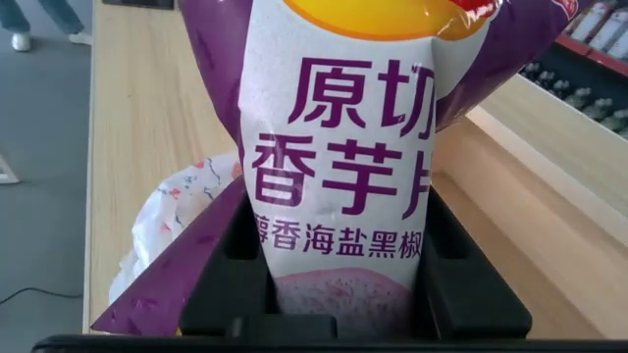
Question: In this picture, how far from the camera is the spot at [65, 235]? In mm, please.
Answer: 1221 mm

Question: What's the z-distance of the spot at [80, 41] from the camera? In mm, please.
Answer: 2134 mm

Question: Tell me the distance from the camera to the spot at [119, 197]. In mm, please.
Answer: 366 mm

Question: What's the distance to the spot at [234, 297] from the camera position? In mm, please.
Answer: 70 mm

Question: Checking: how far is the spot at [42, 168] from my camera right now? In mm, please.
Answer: 1392 mm

